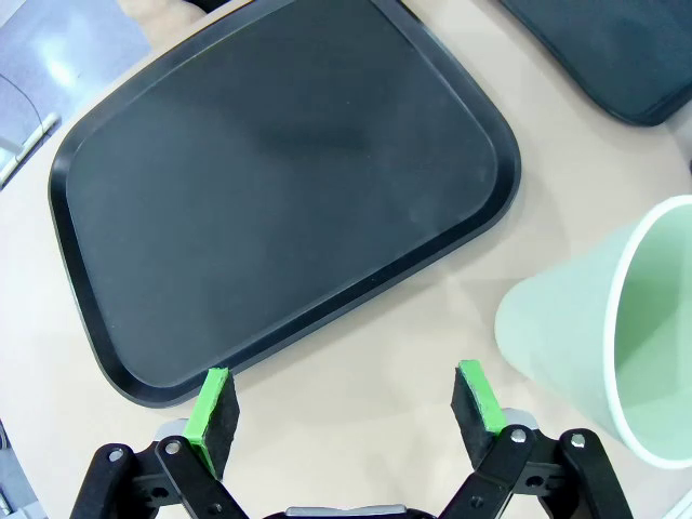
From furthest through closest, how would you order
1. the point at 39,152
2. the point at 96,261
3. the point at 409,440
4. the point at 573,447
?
the point at 39,152 → the point at 96,261 → the point at 409,440 → the point at 573,447

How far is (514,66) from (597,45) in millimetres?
96

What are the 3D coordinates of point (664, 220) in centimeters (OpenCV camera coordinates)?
(10.4, -1.5, 9.7)

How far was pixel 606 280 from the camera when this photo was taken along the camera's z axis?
0.095 metres

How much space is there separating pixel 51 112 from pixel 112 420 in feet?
6.056

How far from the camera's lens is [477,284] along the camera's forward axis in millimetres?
246

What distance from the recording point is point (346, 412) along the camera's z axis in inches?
9.61

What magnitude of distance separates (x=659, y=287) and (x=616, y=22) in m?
0.292

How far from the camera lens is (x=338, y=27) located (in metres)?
0.278

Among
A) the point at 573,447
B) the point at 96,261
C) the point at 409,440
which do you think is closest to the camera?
the point at 573,447

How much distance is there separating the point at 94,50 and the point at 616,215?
2061mm

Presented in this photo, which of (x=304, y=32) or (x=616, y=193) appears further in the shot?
(x=304, y=32)

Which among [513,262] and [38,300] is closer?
[513,262]

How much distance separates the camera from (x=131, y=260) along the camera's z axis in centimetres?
27.1

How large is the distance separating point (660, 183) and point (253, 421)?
36.1 cm

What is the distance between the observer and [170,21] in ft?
1.127

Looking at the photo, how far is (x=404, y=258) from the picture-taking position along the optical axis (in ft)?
0.812

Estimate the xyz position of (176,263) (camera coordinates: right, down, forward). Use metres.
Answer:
(-0.122, -0.002, 0.266)

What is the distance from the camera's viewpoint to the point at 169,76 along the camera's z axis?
289 mm

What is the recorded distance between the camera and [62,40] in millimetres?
1442

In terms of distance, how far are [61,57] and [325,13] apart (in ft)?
6.666

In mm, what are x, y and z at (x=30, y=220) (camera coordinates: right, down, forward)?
(-308, -45, 294)

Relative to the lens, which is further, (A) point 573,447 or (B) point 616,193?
(B) point 616,193
